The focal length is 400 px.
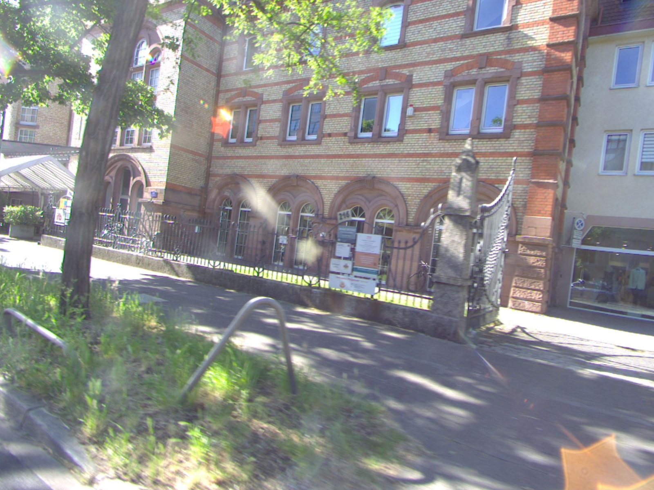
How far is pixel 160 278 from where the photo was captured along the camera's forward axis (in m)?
9.93

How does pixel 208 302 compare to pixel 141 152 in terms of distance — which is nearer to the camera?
pixel 208 302

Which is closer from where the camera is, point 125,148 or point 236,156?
point 236,156

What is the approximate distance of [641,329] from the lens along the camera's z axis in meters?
10.8

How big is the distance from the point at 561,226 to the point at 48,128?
29.9m

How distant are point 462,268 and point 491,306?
2334 mm

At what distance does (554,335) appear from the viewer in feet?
25.9

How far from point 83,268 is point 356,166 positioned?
35.6 ft

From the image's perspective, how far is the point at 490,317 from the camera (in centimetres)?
784

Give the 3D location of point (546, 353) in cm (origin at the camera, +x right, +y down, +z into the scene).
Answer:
(337, 161, 593)

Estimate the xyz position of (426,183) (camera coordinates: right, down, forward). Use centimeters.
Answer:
(326, -191, 1298)

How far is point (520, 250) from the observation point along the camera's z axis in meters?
11.0

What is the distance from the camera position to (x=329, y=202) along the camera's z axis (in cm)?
1519

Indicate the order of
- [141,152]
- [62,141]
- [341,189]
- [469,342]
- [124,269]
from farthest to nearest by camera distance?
[62,141]
[141,152]
[341,189]
[124,269]
[469,342]

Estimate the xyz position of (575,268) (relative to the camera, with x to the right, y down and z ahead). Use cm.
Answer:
(935, 84, 1455)

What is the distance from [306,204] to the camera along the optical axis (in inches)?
638

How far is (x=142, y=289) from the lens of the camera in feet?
26.5

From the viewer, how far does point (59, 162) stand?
76.6ft

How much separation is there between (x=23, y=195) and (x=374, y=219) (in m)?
24.3

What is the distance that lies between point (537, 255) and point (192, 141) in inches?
582

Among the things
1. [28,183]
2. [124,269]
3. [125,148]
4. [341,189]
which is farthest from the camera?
[28,183]

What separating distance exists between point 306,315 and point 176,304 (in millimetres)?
2192

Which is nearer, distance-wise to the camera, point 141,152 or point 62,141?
point 141,152
